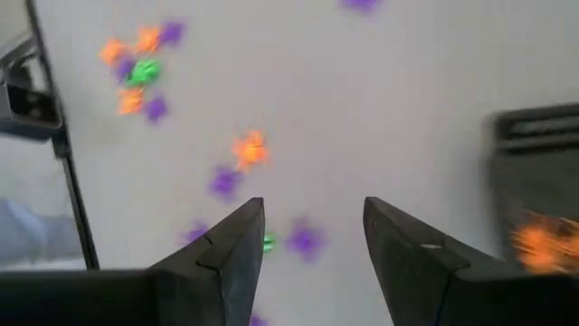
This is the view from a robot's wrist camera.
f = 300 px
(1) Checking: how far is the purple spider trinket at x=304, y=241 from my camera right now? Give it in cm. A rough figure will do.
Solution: Its depth is about 23cm.
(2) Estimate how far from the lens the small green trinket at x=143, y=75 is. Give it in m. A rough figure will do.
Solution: Somewhere near 0.29m.
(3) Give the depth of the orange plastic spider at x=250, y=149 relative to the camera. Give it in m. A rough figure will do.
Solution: Estimated at 0.25m.
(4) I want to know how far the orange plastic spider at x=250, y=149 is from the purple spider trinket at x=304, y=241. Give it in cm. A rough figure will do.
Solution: I get 9cm.
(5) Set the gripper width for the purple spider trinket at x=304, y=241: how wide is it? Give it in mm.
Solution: Probably around 25mm.
